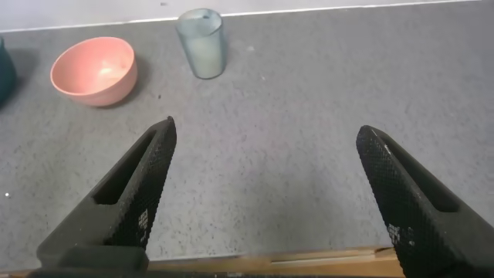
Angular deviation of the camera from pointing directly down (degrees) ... 31 deg
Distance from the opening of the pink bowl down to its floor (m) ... 0.067 m
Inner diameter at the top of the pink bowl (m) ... 0.134 m
